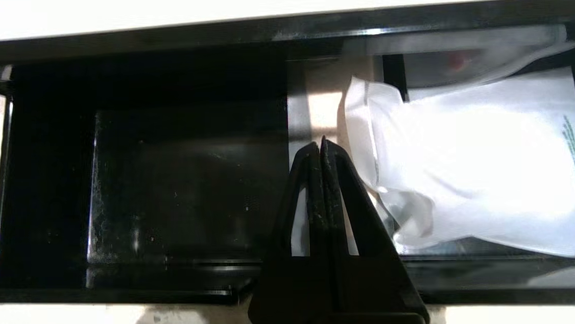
Query: Need depth of the spot at (271, 34) from the camera. Measure in centimetres. A rough figure will do.
Result: 10 cm
Query: Can you tell how far the spot at (559, 176) is from the camera? Measure in centimetres. A rough figure will do.
Result: 12 cm
Query: What distance separates the spot at (28, 60) from the crumpled white plastic pouch @ (476, 177)? Measure in centimetres. A rough figure will do.
Result: 15 cm
Query: For this photo, is the spot at (28, 60) or the spot at (243, 260) closer to the camera?
Result: the spot at (28, 60)
Query: Say which is nearer to the lens: the spot at (518, 115) or the spot at (73, 222).
Result: the spot at (518, 115)
Query: In terms of distance to the camera, which is greater: the spot at (9, 318) or the crumpled white plastic pouch @ (476, 177)?
Result: the spot at (9, 318)
